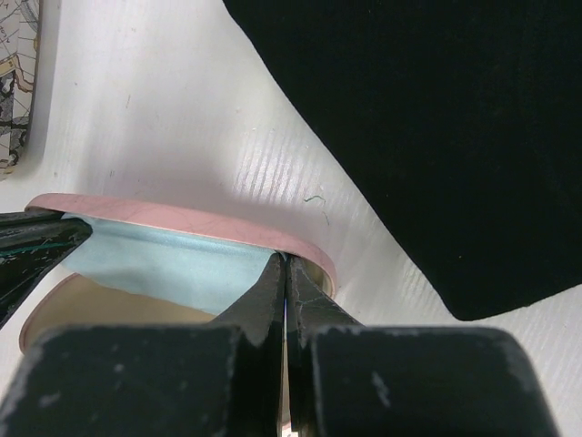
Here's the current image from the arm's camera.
- camera proximity pixel (x=418, y=112) vs the blue cloth seen at (x=155, y=264): pixel (x=418, y=112)
- nearest to cam (pixel (x=45, y=165)|pixel (x=316, y=69)): pixel (x=316, y=69)
- pixel (x=506, y=313) depth value: 6.5 in
- depth at pixel (x=375, y=59): 5.8 in
